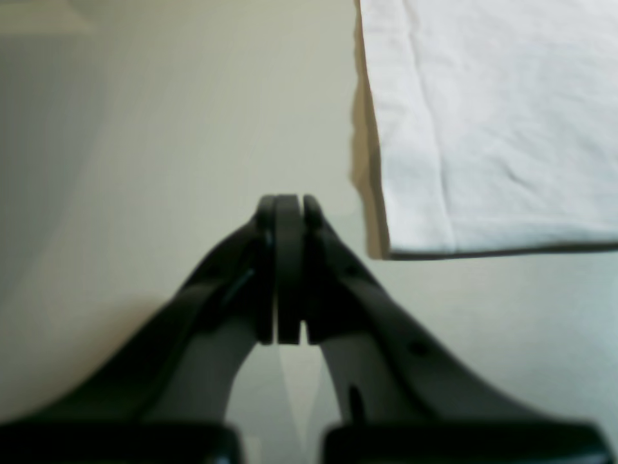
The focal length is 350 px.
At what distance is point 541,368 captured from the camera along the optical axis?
128 mm

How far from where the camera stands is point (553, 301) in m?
0.138

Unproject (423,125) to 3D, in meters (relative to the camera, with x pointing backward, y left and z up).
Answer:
(-0.188, -0.059, 0.056)

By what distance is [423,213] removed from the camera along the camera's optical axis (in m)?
0.164

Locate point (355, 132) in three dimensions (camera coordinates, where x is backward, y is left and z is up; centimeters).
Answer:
(-19.7, -2.5, 5.5)

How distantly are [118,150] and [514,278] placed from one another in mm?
239

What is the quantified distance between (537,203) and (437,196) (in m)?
0.040

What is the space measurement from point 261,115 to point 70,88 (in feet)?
0.562

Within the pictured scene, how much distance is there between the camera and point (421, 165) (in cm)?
17.6

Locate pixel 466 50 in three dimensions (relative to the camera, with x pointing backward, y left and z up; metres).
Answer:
(-0.208, -0.090, 0.104)

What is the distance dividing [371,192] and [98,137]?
19.6 cm

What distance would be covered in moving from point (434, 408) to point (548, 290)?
0.116 meters

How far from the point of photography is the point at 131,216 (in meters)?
0.204

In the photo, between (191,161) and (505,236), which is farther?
(191,161)

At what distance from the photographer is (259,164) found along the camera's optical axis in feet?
0.665

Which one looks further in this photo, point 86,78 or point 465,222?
point 86,78

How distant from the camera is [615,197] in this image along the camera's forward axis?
0.151 m

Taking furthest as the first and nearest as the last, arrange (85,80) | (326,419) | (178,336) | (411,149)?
(85,80)
(411,149)
(326,419)
(178,336)

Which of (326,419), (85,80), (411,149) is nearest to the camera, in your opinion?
(326,419)

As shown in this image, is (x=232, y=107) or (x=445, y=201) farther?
(x=232, y=107)

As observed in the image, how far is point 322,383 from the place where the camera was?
5.51 inches

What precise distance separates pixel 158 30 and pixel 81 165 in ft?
0.448

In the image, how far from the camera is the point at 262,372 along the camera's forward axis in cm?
14.7
